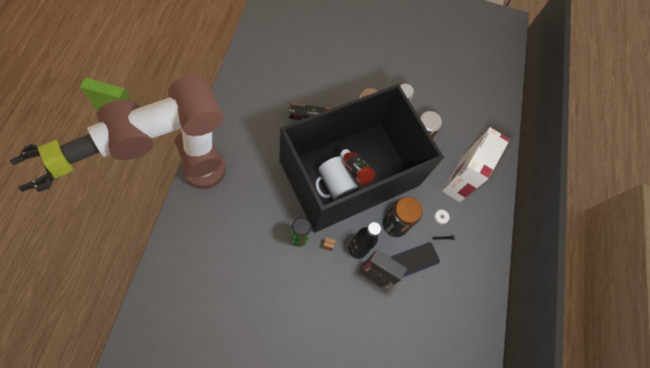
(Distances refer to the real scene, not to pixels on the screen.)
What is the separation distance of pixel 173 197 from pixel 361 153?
0.603 m

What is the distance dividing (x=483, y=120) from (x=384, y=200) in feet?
1.618

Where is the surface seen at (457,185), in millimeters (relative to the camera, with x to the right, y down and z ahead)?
(408, 6, 1324)

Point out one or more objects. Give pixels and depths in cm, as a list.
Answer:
- phone (418, 258): 130.3 cm
- box (476, 165): 121.7 cm
- can (300, 231): 116.4 cm
- bottle (357, 167): 123.8 cm

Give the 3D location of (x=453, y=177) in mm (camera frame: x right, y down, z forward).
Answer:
(400, -20, 1346)

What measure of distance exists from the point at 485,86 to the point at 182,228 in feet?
3.808

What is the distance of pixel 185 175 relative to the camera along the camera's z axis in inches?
50.84

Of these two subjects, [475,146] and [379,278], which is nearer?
[379,278]

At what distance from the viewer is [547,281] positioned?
1.191 m

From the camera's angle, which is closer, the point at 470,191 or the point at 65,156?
the point at 65,156

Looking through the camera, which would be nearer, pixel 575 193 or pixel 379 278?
pixel 379 278

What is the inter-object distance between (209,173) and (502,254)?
92.6 centimetres

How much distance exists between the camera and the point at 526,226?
1.389 m

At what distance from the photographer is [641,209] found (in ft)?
6.410

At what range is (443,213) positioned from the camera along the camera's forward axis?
53.59 inches

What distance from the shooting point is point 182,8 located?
8.424 ft

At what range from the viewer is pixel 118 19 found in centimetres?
248.8

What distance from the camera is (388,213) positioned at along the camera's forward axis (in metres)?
1.274
